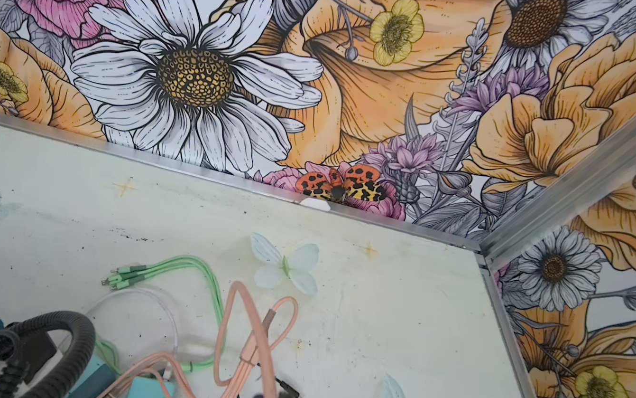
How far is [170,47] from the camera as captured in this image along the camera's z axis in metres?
0.40

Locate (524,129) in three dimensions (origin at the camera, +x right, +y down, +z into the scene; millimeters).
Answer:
(275, -85, 488)

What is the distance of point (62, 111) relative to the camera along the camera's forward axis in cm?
45.2

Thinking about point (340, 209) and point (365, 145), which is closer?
point (365, 145)

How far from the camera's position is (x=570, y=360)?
0.48 meters

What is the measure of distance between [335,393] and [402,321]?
0.14 meters

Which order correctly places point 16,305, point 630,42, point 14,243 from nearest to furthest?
point 16,305 → point 14,243 → point 630,42

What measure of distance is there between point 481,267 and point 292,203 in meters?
0.35

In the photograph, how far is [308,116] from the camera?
1.531 feet

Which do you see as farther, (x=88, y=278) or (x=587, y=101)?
(x=587, y=101)

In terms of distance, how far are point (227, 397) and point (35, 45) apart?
48.1cm

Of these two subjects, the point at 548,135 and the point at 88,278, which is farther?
the point at 548,135

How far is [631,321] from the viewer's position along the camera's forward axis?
43.9cm

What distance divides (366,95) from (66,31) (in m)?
0.39

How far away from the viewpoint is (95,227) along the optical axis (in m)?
0.37

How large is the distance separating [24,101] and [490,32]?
0.64 m

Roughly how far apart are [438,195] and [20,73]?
2.175ft

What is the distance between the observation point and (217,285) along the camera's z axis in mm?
381

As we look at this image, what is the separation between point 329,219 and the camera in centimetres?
52.5

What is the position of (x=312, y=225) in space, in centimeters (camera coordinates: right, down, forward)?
(-1.2, 4.1, 50.4)

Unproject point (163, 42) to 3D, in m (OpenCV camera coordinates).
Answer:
(-0.196, -0.182, 0.393)

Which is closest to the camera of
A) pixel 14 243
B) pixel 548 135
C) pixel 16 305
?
pixel 16 305

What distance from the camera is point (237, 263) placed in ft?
1.35
